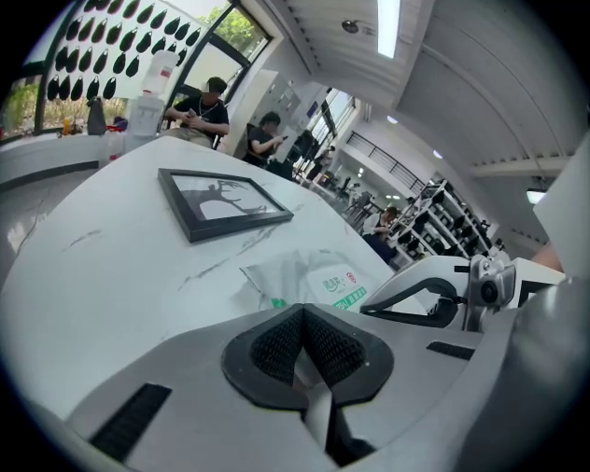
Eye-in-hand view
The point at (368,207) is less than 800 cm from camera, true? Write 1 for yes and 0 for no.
1

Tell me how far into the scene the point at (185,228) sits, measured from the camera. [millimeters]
Approximately 120 mm.

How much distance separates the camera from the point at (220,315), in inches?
Approximately 3.6 in.

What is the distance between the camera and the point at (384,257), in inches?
Approximately 63.4 in.

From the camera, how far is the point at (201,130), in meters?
Approximately 1.080 m.

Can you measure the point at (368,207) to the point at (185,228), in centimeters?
Approximately 419.9 cm.

